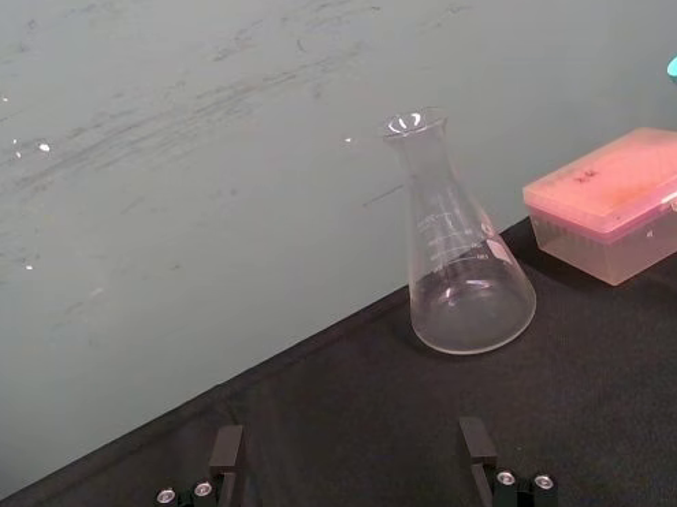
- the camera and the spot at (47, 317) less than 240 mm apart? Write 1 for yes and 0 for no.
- 0
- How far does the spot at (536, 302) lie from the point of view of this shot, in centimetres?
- Looks like 35.2 cm.
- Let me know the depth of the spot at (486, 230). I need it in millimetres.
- Approximately 330 mm.
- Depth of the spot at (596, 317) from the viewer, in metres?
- Somewhere near 0.317 m.
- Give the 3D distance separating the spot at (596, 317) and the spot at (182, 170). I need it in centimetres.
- Straight line: 42.5 cm.
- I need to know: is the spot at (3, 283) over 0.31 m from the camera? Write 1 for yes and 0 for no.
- 1
